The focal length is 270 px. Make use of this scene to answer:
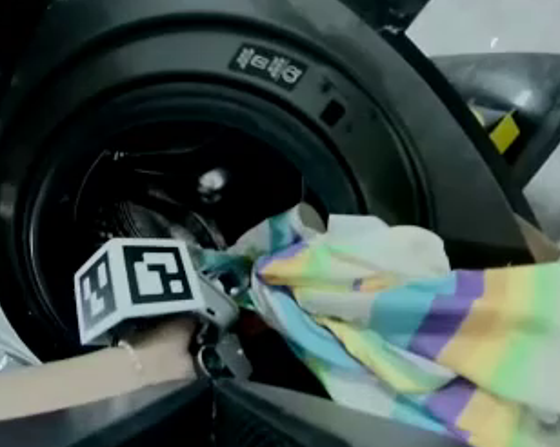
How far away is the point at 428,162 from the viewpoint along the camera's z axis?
25.6 centimetres

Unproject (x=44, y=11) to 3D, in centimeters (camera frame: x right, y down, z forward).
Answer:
(-18.2, -18.4, 14.3)

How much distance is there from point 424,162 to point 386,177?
42 mm

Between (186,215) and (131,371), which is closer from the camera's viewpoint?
(131,371)

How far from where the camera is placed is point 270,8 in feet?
0.61

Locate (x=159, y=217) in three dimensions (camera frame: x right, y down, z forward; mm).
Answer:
(-310, -20, 660)

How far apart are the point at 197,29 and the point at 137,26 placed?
47mm

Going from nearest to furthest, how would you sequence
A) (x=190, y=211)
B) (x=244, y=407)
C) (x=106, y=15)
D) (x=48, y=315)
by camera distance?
1. (x=244, y=407)
2. (x=106, y=15)
3. (x=48, y=315)
4. (x=190, y=211)

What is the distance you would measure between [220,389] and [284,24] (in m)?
0.24

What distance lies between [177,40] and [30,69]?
13.0 cm

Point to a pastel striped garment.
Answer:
[453, 333]

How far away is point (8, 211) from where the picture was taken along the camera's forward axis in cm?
19.3

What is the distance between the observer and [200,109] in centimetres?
21.1

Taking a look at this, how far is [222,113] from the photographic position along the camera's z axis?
215 mm

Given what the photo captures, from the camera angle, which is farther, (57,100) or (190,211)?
(190,211)

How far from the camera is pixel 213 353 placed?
0.696 ft

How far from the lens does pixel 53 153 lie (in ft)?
0.63

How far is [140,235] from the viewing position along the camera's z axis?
66.8 centimetres
